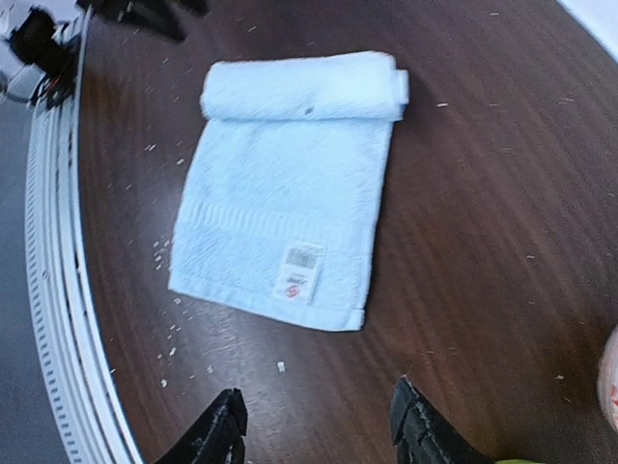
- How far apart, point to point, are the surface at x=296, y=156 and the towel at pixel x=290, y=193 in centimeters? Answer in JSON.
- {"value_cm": 3.6}
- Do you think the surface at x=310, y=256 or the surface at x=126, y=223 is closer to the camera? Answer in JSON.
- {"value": "surface at x=310, y=256"}
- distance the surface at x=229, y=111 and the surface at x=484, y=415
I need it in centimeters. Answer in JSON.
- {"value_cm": 34.5}
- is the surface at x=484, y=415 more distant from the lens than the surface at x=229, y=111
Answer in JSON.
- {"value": false}
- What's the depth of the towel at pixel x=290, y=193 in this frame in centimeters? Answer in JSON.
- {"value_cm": 27.2}
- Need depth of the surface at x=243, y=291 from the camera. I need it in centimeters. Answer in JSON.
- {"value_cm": 25.6}
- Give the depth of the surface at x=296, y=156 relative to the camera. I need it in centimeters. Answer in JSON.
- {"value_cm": 28.2}
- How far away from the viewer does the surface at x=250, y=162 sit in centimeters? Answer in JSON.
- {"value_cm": 28.8}
